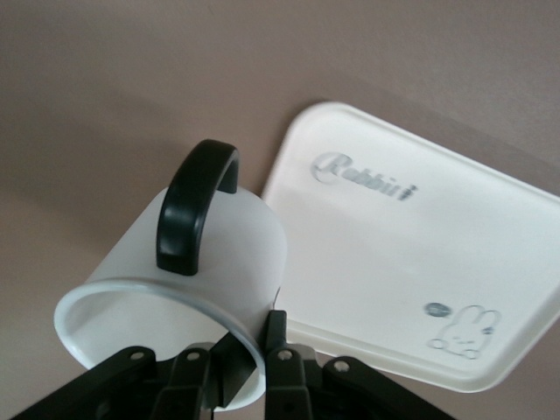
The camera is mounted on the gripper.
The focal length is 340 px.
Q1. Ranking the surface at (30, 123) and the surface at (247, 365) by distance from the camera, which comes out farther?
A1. surface at (30, 123)

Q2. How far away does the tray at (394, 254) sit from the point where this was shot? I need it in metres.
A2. 0.302

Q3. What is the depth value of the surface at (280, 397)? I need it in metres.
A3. 0.088

